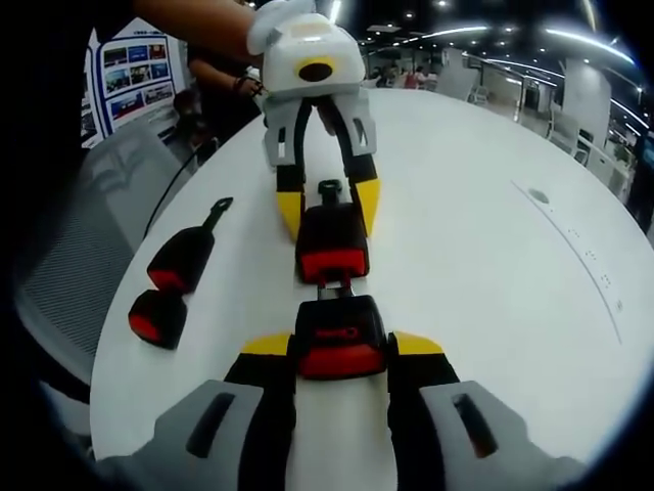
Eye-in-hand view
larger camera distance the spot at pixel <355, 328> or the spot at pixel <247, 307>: the spot at pixel <247, 307>
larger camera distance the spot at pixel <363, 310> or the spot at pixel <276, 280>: the spot at pixel <276, 280>
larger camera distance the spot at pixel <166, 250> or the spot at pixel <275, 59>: the spot at pixel <166, 250>
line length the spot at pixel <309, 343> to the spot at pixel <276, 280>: 0.08 meters
